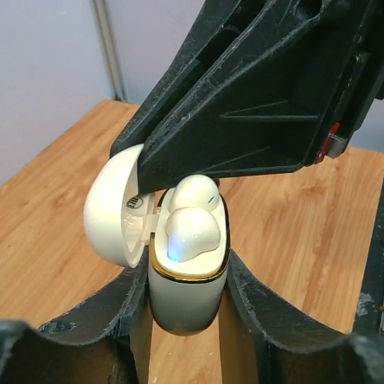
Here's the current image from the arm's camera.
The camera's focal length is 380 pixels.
1. Estimate how far from the lens the lid @ (112,217) is. Use mm.
104 millimetres
2. what's the side-to-side gap from the fingers to the lid @ (112,217)
Use mm.
left 20 millimetres
3. Estimate depth: the charging case @ (184,303). Use mm.
99 millimetres
